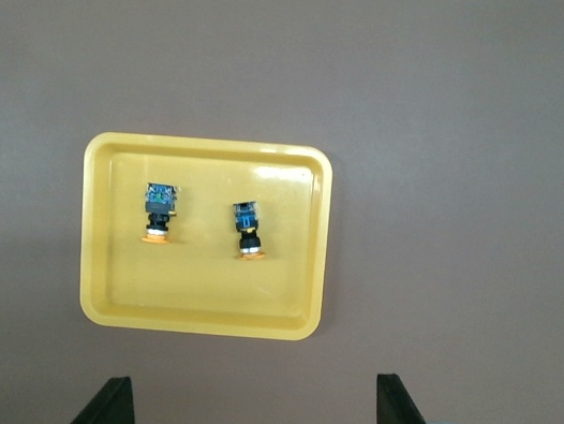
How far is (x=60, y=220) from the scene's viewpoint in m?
0.587

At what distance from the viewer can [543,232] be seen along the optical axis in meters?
0.575

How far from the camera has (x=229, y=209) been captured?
1.912 ft

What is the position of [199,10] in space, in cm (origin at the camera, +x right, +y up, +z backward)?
(-11.1, 27.2, -57.0)

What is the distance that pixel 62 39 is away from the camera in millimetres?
575

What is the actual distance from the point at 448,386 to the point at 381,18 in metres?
0.525

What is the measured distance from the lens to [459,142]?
572 millimetres

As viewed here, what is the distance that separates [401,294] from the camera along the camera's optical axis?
58.3cm

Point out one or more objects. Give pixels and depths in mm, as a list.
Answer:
- yellow tray (206, 295): 589 mm

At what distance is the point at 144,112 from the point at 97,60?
9.5cm

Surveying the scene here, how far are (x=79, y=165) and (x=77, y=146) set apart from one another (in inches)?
1.06

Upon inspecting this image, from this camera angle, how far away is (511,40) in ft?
1.851

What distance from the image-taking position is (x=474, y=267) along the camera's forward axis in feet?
1.900

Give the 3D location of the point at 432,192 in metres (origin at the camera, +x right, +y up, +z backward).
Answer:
(0.209, 0.026, -0.575)

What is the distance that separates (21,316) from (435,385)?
611 mm
